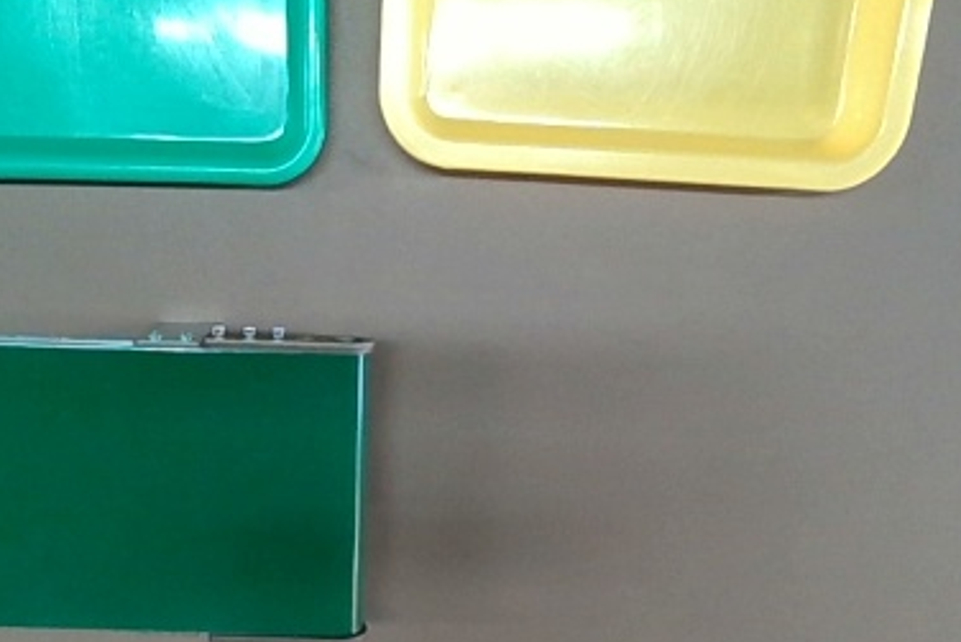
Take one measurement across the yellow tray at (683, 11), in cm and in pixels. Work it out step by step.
Actual size ≈ 26.6 cm
Edge pixels: (384, 14), (929, 14)
Size in the image = 929 − 384 = 545 px
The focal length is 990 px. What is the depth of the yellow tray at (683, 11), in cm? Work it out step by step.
Depth = focal length × actual size ÷ size in the image = 990 × 26.6 ÷ 545 = 48.3 cm
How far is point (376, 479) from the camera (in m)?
0.568
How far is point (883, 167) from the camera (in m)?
0.499
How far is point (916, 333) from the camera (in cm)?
54.6
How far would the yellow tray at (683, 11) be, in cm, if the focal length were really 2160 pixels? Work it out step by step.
Depth = focal length × actual size ÷ size in the image = 2160 × 26.6 ÷ 545 = 105.4 cm
